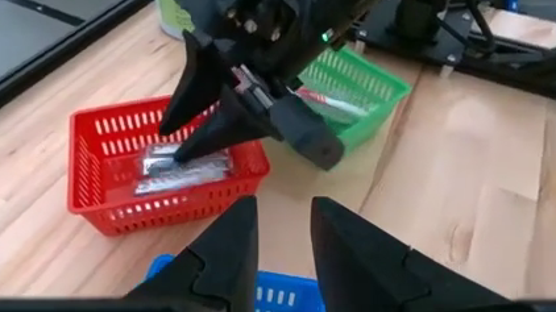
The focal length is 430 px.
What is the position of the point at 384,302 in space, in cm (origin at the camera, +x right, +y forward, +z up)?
(1.6, 6.5, -2.2)

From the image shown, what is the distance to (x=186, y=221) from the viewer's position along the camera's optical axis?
360 millimetres

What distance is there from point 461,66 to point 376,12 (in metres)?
0.128

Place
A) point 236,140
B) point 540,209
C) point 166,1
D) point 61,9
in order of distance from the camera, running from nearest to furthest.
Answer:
point 236,140 < point 540,209 < point 166,1 < point 61,9

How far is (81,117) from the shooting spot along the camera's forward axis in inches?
14.14

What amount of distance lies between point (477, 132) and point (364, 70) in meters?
0.136

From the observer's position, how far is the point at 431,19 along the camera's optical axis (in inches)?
20.07

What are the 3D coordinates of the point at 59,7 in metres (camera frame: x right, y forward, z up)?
(-1.186, 2.205, 0.810)

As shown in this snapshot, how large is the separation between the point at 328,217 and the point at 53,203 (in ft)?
1.123

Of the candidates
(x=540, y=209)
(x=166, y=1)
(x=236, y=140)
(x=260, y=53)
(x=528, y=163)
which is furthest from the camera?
(x=166, y=1)

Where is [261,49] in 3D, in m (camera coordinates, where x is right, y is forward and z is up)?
(-0.011, 0.273, 0.069)

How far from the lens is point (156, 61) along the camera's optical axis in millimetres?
511

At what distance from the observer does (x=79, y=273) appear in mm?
321

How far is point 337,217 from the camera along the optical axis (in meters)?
0.092

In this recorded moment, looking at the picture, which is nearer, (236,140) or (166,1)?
(236,140)

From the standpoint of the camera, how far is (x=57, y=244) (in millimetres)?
336

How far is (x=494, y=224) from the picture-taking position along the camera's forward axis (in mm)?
380

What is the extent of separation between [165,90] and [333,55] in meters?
0.191

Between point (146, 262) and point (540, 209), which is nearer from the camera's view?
point (146, 262)

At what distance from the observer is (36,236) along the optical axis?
0.339 m

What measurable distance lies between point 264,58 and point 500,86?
1.175 ft

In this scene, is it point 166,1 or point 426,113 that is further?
point 166,1

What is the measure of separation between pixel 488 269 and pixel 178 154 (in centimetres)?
25.9
